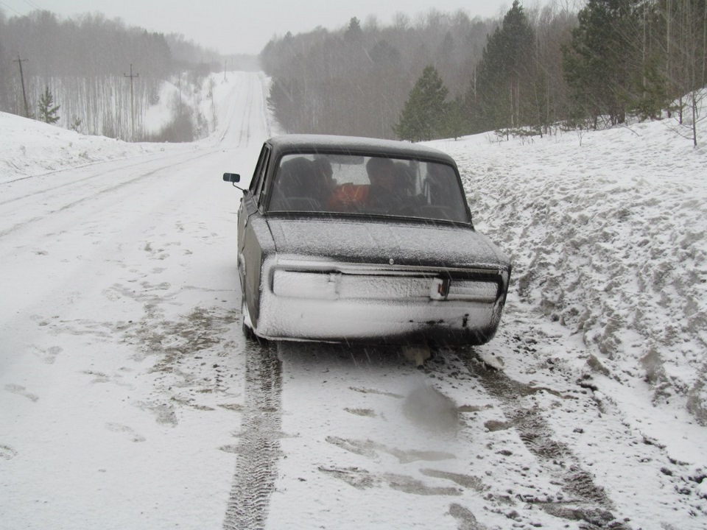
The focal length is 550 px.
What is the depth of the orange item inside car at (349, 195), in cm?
423.0
